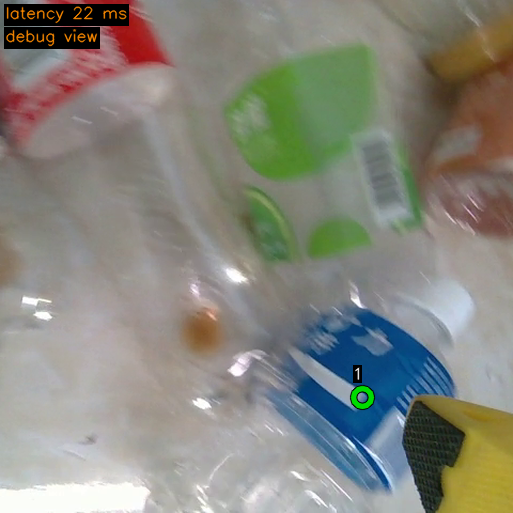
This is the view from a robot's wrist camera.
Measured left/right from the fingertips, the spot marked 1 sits 58mm right.
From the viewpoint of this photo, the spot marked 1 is 147mm away.
